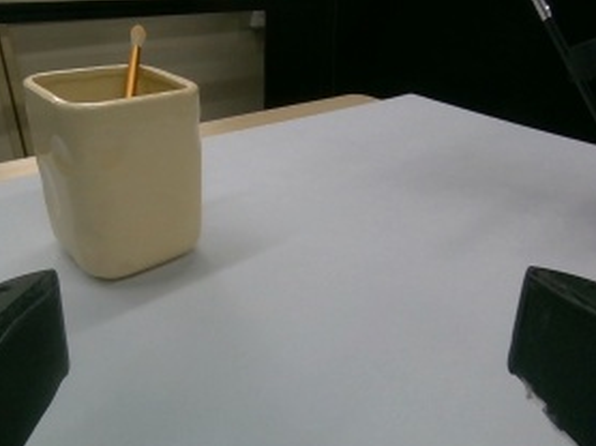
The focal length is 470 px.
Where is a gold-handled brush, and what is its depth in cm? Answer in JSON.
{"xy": [138, 35], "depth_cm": 29.9}
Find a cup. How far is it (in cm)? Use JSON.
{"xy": [118, 151], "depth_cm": 24.2}
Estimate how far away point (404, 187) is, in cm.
42.1
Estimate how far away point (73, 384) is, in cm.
22.3
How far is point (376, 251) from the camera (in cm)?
32.9
